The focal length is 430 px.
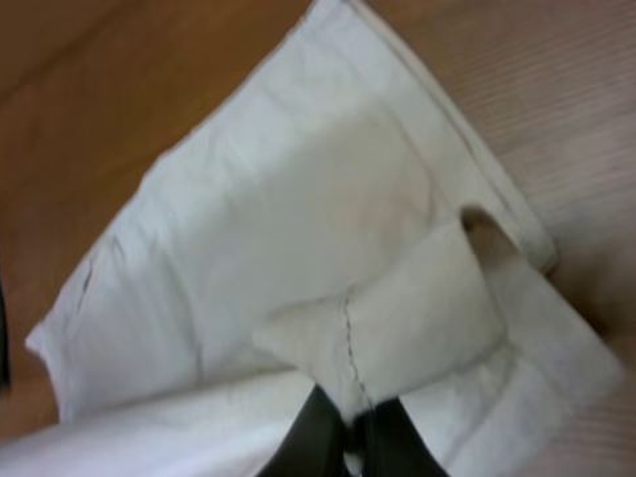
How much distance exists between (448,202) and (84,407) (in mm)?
416

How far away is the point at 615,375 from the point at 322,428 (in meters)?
0.23

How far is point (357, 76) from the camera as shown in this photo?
12.11 inches

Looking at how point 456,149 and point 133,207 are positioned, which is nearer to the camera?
point 456,149

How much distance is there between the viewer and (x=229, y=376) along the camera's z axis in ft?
1.11

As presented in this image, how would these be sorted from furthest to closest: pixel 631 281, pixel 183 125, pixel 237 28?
pixel 183 125
pixel 237 28
pixel 631 281

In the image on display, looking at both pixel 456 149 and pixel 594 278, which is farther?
pixel 456 149

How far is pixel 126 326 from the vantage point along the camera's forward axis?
0.42 meters

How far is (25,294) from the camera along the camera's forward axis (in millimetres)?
580

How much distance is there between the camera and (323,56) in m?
0.32

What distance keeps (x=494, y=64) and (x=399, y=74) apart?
6.4 cm

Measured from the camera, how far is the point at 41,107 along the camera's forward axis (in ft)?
1.83

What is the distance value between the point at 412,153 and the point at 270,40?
16.1cm

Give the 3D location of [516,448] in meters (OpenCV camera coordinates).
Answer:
(0.114, 0.120, 0.237)

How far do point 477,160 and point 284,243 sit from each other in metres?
0.15

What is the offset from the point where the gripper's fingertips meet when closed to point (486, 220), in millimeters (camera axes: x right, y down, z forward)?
(96, -45, 162)

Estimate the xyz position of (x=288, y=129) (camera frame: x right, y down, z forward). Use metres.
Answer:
(-0.022, -0.083, 0.328)

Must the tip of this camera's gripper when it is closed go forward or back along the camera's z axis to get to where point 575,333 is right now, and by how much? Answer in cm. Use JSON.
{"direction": "forward", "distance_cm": 13.0}

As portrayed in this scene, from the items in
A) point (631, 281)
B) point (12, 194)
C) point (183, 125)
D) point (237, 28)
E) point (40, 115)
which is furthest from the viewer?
point (12, 194)

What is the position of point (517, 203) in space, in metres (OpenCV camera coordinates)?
(0.119, -0.021, 0.247)

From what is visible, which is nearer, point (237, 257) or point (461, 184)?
point (461, 184)

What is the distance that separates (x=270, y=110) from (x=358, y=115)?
0.08 meters

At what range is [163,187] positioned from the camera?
0.40m

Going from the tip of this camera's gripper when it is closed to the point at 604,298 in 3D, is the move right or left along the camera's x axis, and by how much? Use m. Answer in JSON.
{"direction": "right", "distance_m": 0.149}

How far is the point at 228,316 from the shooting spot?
1.138 ft

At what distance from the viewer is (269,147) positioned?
334 millimetres

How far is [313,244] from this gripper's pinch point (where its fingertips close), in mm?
223
